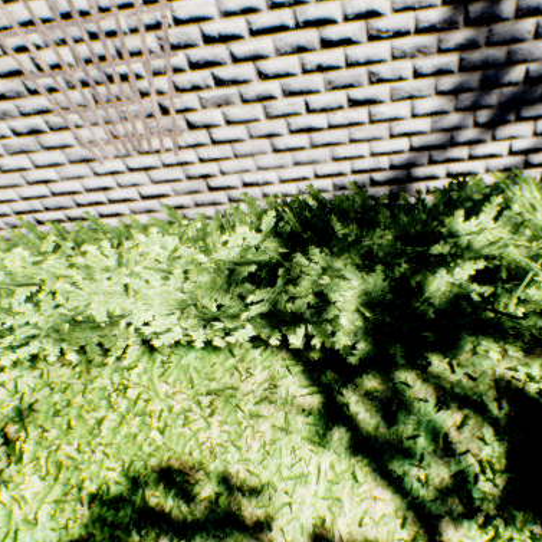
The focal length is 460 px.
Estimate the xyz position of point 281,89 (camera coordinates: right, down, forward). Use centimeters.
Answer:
(7, -106, 290)

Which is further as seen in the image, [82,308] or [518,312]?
[82,308]

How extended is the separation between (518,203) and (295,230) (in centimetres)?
139

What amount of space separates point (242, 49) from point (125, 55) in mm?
660

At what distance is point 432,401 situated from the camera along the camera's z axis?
9.57ft

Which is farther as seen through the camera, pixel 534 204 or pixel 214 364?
pixel 214 364

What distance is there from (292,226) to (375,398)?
4.30 feet

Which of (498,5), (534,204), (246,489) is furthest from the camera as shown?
(246,489)

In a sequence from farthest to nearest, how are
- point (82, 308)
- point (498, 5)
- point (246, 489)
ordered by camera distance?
point (82, 308)
point (246, 489)
point (498, 5)

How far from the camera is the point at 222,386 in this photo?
133 inches

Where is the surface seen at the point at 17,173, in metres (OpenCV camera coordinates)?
(-1.77, -0.66, 3.42)

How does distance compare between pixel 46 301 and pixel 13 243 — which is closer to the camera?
pixel 46 301

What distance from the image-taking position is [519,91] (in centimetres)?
281

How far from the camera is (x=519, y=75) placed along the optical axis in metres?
2.75

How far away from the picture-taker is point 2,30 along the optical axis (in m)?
2.79

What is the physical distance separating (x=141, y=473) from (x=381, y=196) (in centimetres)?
257

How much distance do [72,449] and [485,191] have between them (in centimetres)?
351

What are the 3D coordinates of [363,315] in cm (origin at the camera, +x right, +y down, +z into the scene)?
(62, 32, 303)

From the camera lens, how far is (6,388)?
3.55 m

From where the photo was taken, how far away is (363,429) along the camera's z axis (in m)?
2.93

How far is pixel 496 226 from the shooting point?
2.93 metres

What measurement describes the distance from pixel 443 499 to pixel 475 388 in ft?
2.41

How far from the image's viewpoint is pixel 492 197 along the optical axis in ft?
9.53
